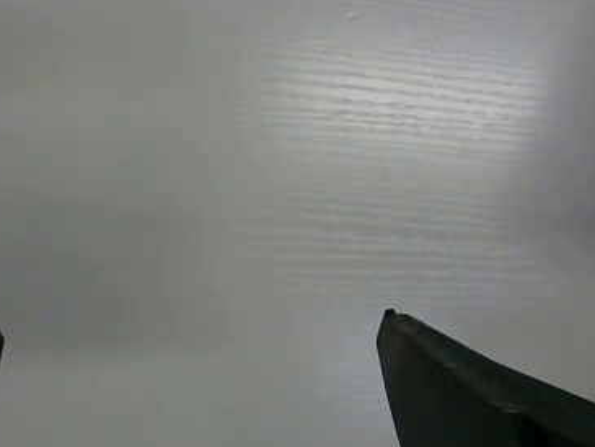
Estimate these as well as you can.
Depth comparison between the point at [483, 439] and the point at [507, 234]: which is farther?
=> the point at [507, 234]
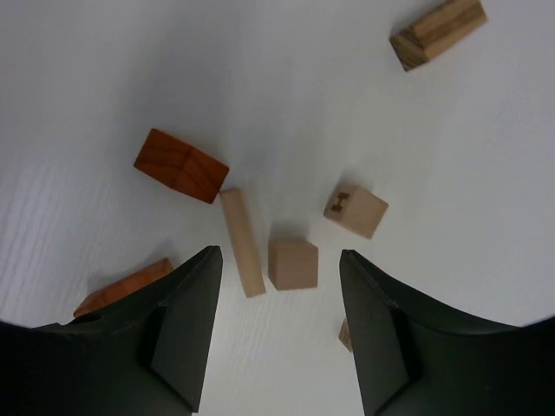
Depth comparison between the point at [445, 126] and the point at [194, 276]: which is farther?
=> the point at [445, 126]
